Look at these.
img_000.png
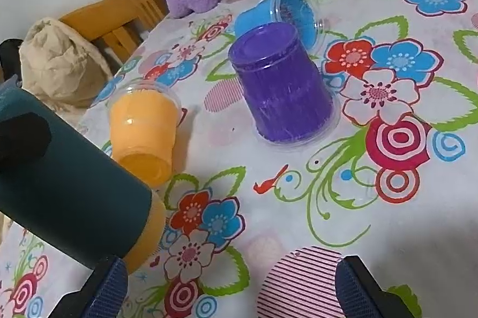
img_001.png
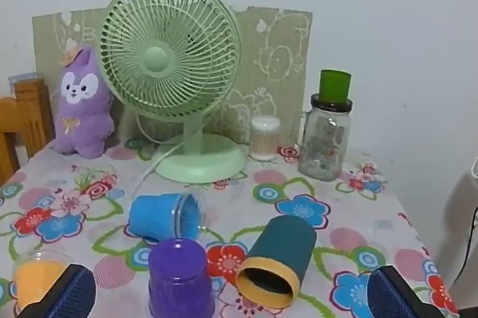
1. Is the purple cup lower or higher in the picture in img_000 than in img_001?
higher
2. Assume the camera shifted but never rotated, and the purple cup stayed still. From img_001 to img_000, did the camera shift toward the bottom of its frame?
yes
